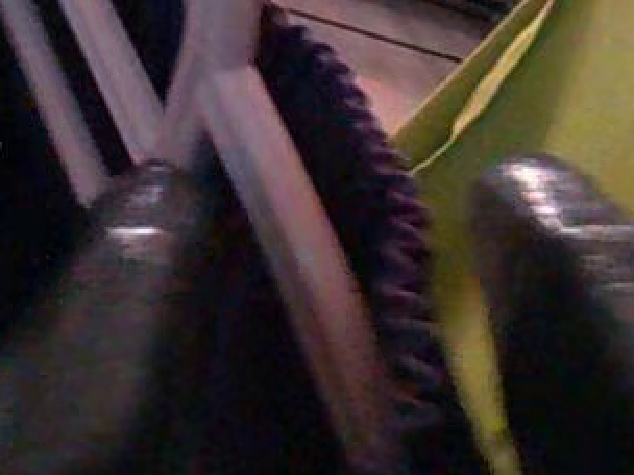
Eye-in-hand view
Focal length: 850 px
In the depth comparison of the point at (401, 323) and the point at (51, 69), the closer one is the point at (401, 323).
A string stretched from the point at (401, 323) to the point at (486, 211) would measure 2.0 centimeters.
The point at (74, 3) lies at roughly 13.6 centimeters from the camera.
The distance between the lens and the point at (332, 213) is 10.2 centimeters.
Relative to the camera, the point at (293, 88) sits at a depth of 10.7 centimeters.
